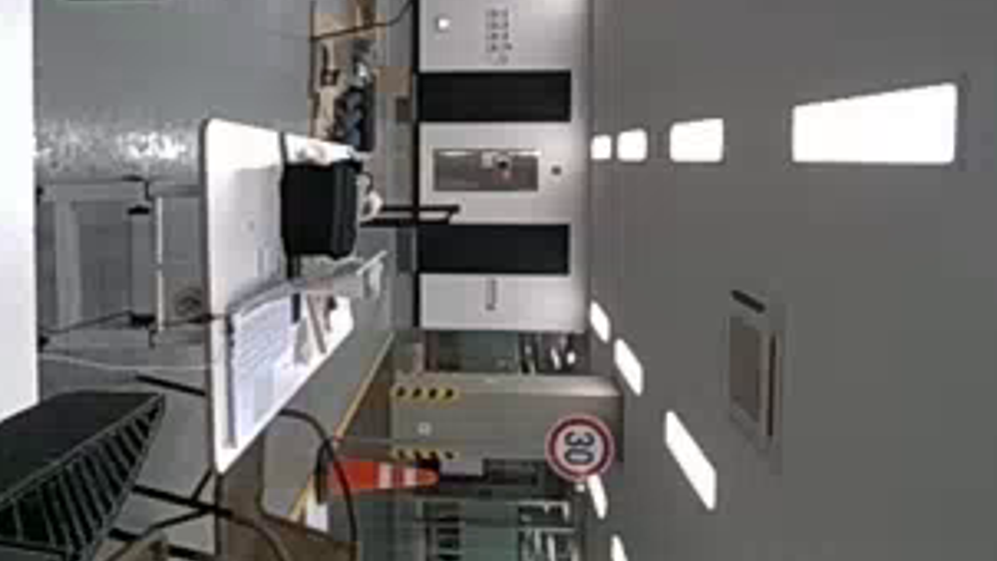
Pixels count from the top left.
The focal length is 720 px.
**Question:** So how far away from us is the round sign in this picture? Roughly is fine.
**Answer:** 17 feet

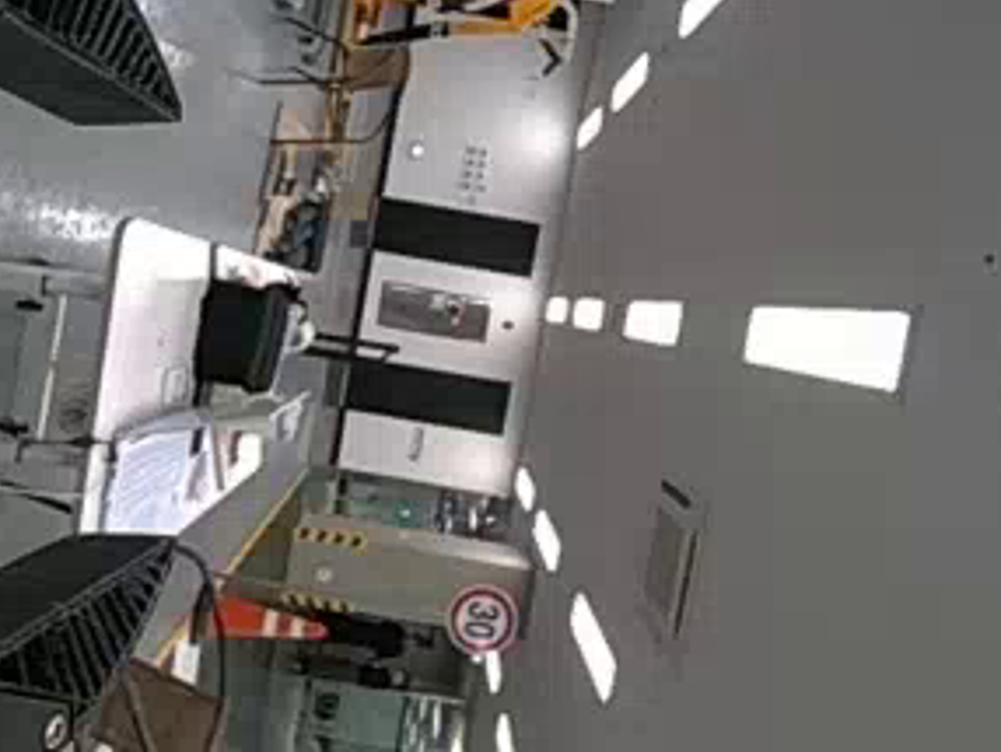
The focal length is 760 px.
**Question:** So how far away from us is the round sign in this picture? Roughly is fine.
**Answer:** 17 feet

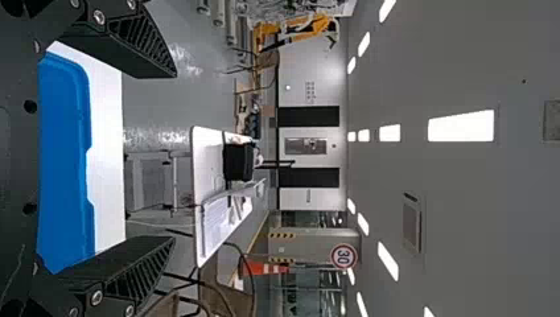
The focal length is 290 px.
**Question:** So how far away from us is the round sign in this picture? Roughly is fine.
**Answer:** 17 feet

